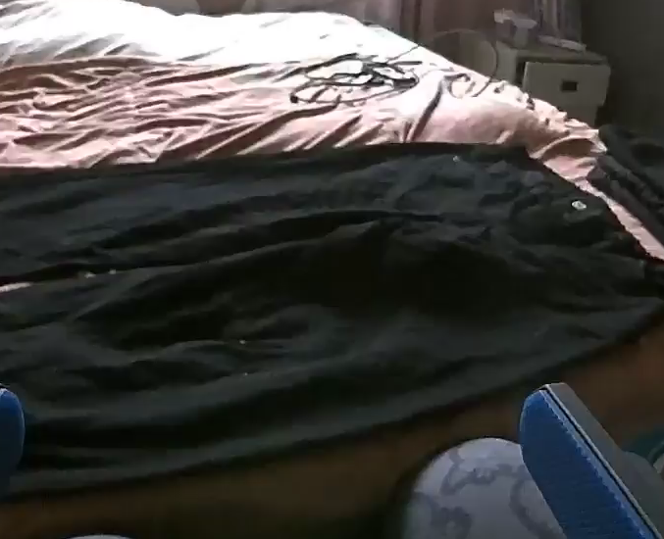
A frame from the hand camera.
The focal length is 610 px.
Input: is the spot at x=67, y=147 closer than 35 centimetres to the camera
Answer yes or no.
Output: No.
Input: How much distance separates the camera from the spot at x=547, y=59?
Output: 169.6 centimetres.
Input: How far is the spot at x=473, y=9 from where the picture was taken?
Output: 187.9 centimetres.
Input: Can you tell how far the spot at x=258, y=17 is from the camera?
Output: 167.5 centimetres.
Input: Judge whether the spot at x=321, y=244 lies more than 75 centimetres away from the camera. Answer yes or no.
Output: No.
